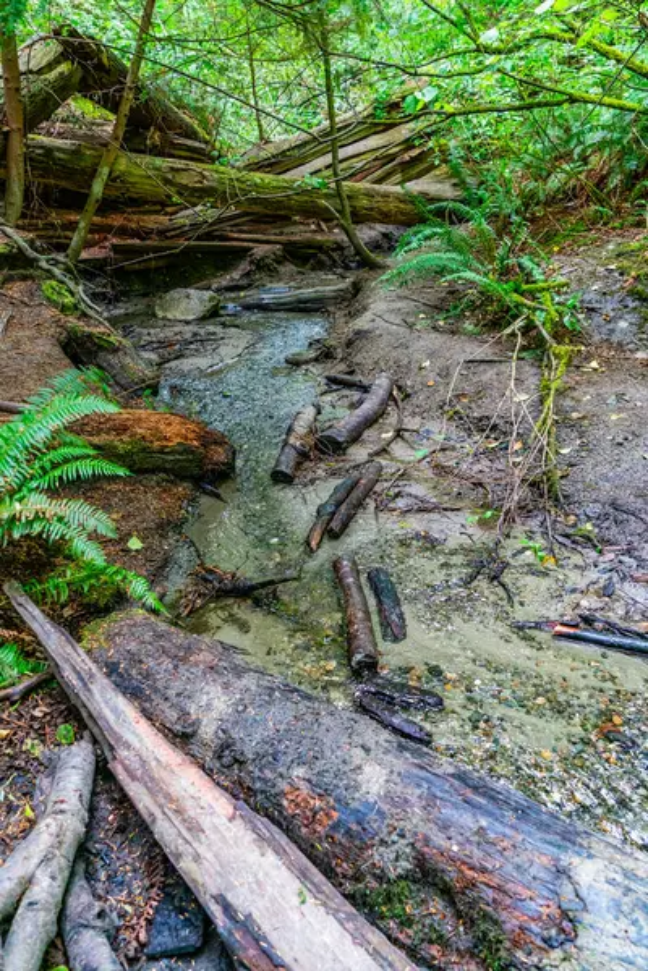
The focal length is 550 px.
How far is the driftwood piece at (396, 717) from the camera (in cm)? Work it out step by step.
Endpoints: (355, 697), (432, 742)
Real span ≈ 41.6 cm
Span in the image = sqrt((432 - 355)^2 + (742 - 697)^2) = 89 px
Distance = focal length * real span / span in the image = 550 * 41.6 / 89 = 257.1 cm
